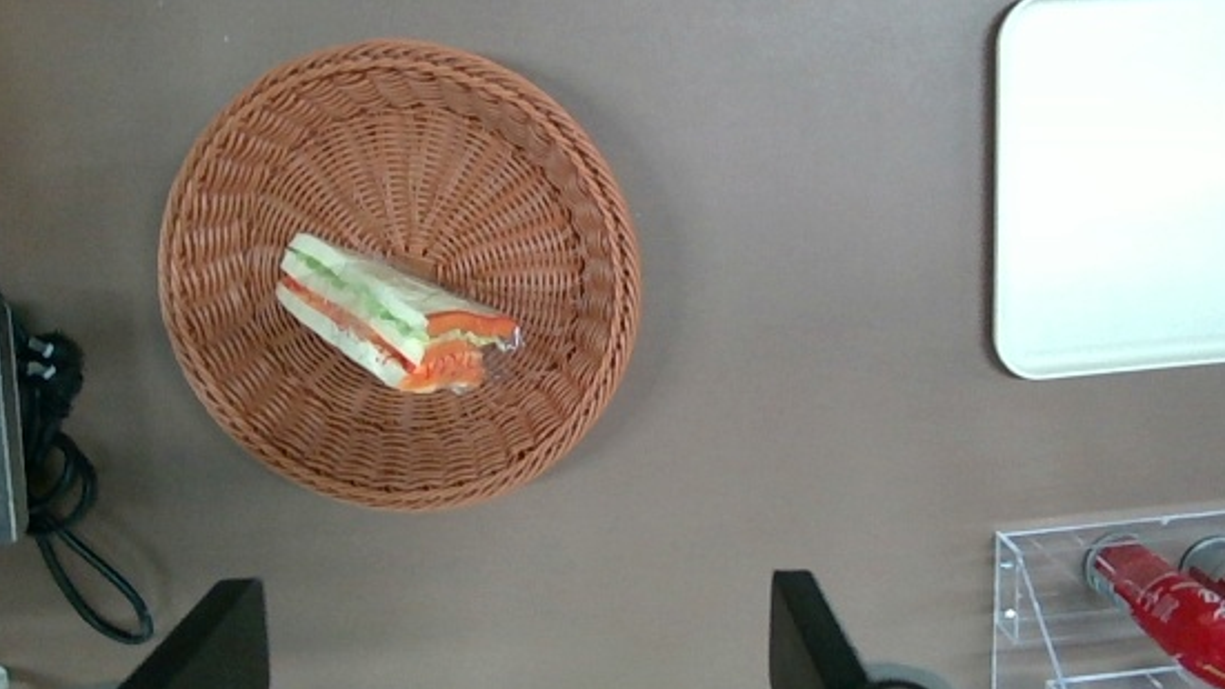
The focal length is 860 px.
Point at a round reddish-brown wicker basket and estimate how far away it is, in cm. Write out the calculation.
Position in the image: (401, 107)
Endpoints: (158, 274), (641, 274)
Span in pixels = 641 - 158 = 483 px
True span: about 29.7 cm
Distance = focal length * true span / span in pixels = 860 * 29.7 / 483 = 52.9 cm
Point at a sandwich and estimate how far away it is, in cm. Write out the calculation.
Position in the image: (396, 314)
Endpoints: (370, 372), (411, 276)
Span in pixels = sqrt((411 - 370)^2 + (372 - 276)^2) = 104 px
True span: about 6.5 cm
Distance = focal length * true span / span in pixels = 860 * 6.5 / 104 = 53.8 cm
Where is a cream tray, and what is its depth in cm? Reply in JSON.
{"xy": [1179, 172], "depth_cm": 60.1}
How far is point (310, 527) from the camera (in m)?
0.613
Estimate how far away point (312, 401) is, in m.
0.578
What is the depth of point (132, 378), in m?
0.587
